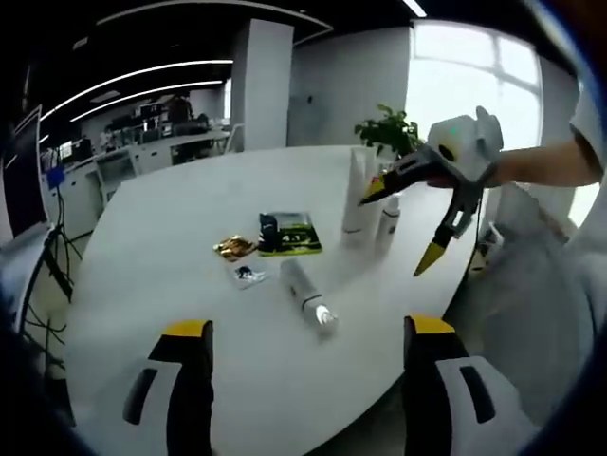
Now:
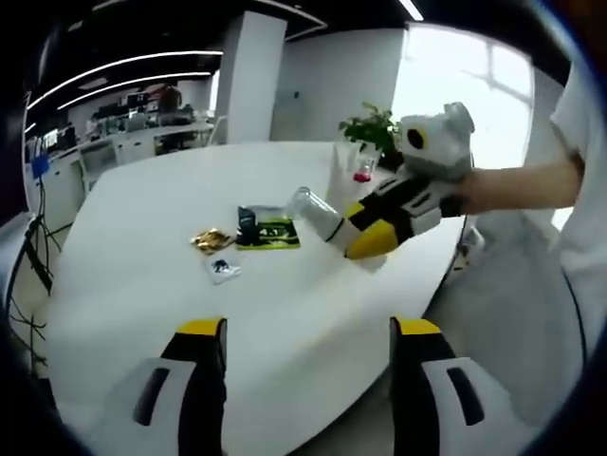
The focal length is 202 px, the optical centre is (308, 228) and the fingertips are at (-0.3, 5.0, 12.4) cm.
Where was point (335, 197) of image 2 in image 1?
[354, 201]
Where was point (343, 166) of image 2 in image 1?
[362, 170]
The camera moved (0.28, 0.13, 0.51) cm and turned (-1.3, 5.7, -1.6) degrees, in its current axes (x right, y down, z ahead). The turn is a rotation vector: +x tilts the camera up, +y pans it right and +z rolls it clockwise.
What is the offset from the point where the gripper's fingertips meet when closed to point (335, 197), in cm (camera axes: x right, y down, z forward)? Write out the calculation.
Same point in image 1: (354, 201)
Lens distortion: small
With the camera's turn undone = (354, 201) rotated by (1.3, -5.7, 1.6) degrees = (334, 198)
Disparity in x = 334 - 335 = -1 px, too small to triangulate
Depth by eye ≈ 34.1 cm
Right of the camera ≈ 4.7 cm
Down from the camera ≈ -5.3 cm
Offset = (right, down, depth) - fingertips = (4.7, -5.3, 34.1) - (-0.3, 5.0, 12.4) = (5.0, -10.3, 21.7) cm
Between the fingers? no
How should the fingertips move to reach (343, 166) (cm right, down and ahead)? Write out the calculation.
Same point in image 1: (362, 170)
Lens distortion: small
With the camera's turn undone = (362, 170) rotated by (1.3, -5.7, 1.6) degrees = (343, 168)
Disparity in y = 168 - 166 = 2 px, too small to triangulate
Depth by eye ≈ 31.3 cm
Right of the camera ≈ 5.8 cm
Down from the camera ≈ -10.0 cm
Offset = (right, down, depth) - fingertips = (5.8, -10.0, 31.3) - (-0.3, 5.0, 12.4) = (6.1, -15.0, 18.9) cm
Between the fingers? no
